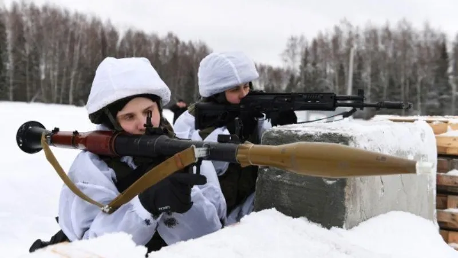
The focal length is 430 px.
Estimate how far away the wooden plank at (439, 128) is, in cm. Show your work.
Endpoints: (429, 125), (448, 125)
Physical size ~ 14.4 cm
Apparent size = 448 - 429 = 19 px
Depth = focal length * physical size / apparent size = 430 * 14.4 / 19 = 325.9 cm
